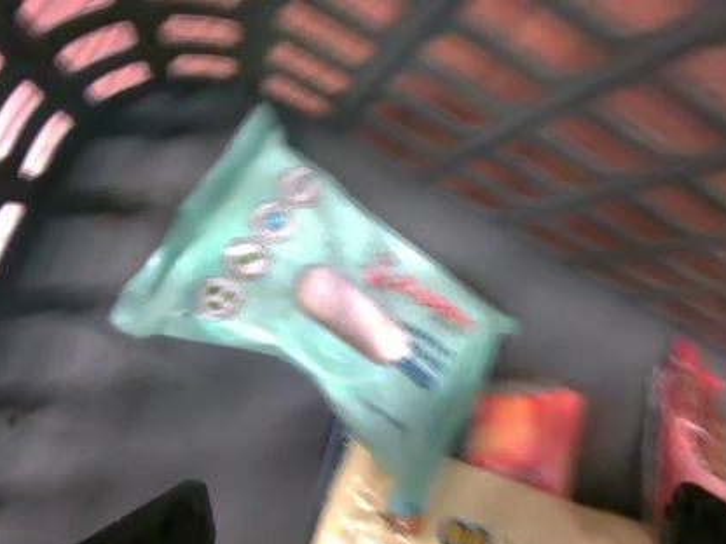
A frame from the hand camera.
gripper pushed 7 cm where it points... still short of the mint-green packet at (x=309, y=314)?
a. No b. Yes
b.
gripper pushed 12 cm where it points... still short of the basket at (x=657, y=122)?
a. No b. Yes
a.
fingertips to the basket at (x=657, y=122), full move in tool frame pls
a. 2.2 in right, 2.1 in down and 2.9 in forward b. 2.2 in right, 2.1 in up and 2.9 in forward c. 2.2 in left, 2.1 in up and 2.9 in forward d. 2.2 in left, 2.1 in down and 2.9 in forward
b.
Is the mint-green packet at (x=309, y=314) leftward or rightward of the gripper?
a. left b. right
a.
